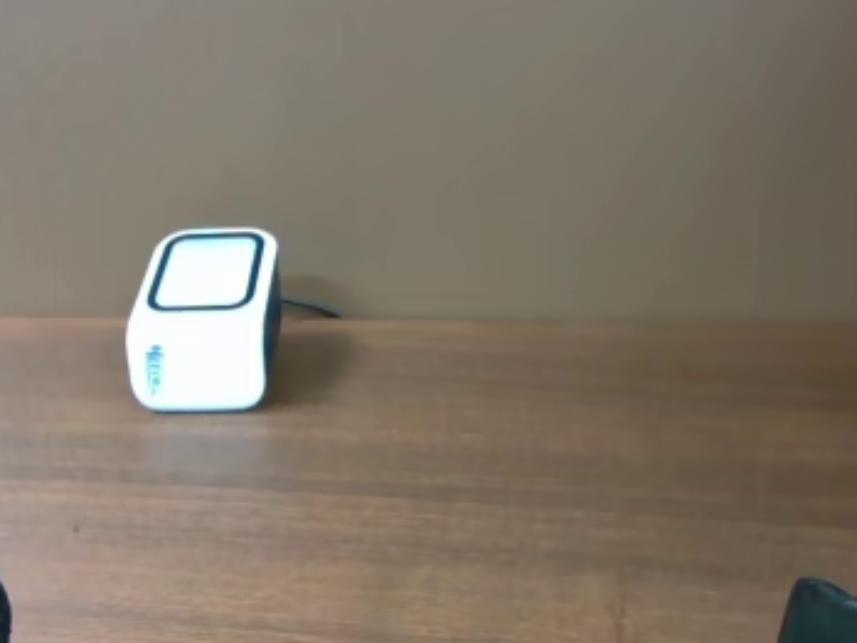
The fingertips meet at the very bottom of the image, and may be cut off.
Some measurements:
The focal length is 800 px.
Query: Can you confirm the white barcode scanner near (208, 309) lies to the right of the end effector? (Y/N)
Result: N
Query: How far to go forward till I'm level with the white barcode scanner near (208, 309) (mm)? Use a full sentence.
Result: The forward offset of the white barcode scanner near (208, 309) from the gripper's fingertips along the tool axis is 398 mm.
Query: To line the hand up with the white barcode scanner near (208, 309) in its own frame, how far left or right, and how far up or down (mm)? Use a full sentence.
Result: Aligning the claw with the white barcode scanner near (208, 309) in the end effector's frame takes 122 mm to the left and 134 mm down.
